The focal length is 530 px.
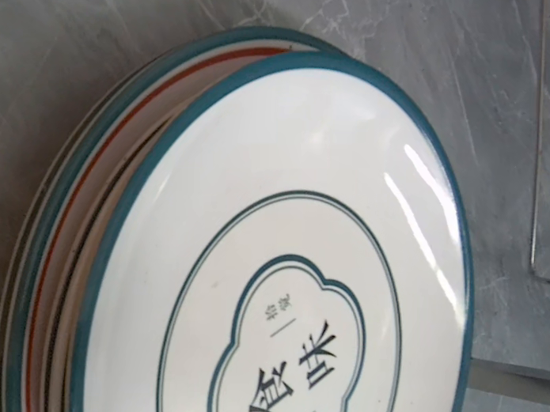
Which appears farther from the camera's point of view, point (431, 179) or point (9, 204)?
point (431, 179)

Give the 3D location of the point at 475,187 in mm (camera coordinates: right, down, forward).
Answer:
(100, -7, 349)

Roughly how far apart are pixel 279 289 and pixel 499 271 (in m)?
0.221

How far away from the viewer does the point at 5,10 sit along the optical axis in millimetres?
147

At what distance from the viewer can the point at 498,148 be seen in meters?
0.367

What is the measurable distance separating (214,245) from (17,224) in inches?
2.40

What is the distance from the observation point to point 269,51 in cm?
17.5

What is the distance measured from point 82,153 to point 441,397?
0.592 ft

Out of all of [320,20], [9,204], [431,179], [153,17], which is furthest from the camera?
[320,20]

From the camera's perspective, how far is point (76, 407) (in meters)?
0.116

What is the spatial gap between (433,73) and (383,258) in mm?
122

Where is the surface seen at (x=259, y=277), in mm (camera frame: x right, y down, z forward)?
(-6, 22, 181)

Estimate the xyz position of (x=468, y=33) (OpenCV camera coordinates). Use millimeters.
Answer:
(90, -80, 340)

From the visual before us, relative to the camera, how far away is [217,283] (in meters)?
0.168

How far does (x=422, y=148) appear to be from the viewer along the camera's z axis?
0.223 metres

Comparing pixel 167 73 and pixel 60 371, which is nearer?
pixel 60 371

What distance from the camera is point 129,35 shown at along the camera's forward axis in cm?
18.0

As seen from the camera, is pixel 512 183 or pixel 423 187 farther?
pixel 512 183

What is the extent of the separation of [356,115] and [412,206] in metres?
0.050

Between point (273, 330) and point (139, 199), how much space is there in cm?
7.6

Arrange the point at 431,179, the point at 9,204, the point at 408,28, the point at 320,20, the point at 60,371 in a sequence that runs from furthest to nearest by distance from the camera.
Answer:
1. the point at 408,28
2. the point at 320,20
3. the point at 431,179
4. the point at 9,204
5. the point at 60,371

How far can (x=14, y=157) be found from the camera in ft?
0.484

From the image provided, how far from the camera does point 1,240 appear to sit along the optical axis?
0.143 meters
